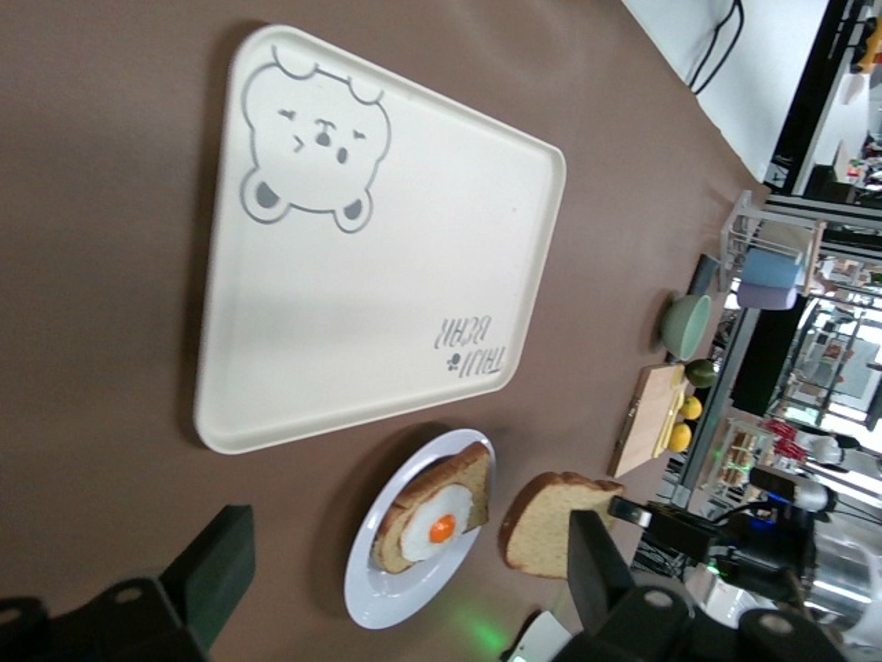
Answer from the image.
Would the fried egg make it through a 5 in-wide passage? Write 1 for yes and 0 for no.
1
Which is closest to the camera between the tray at (383,214) and the bread at (466,468)?
the tray
